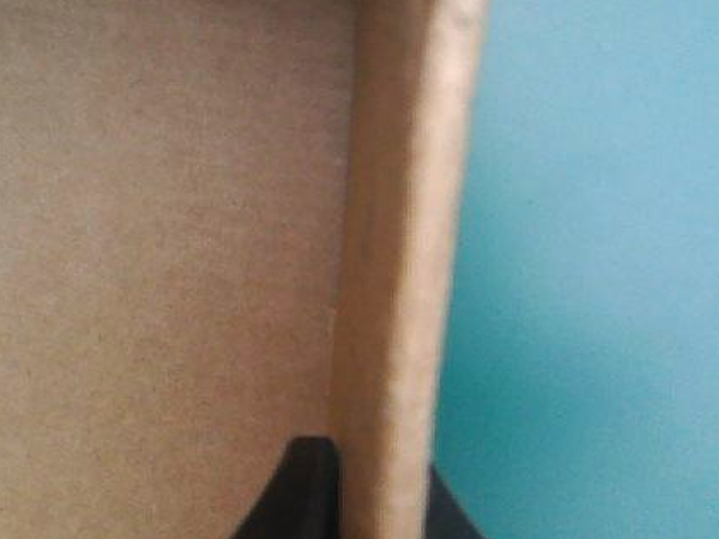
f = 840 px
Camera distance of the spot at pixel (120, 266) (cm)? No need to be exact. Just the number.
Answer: 18
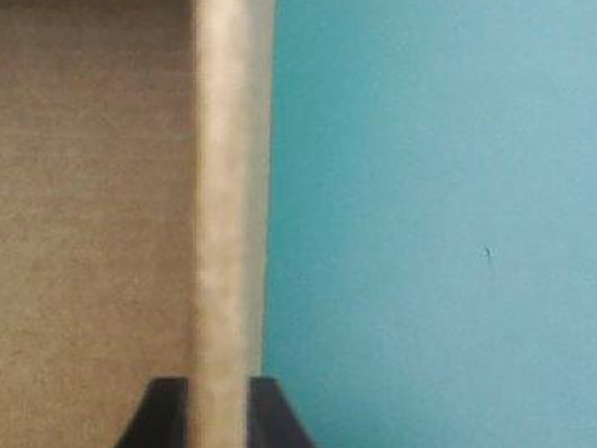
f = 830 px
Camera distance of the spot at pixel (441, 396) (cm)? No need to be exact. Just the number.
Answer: 39
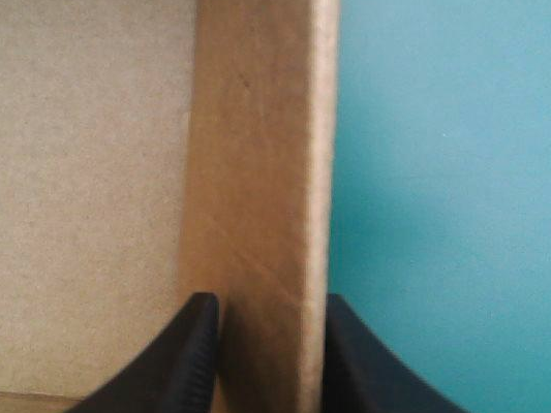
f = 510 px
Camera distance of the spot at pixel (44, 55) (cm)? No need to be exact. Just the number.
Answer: 18
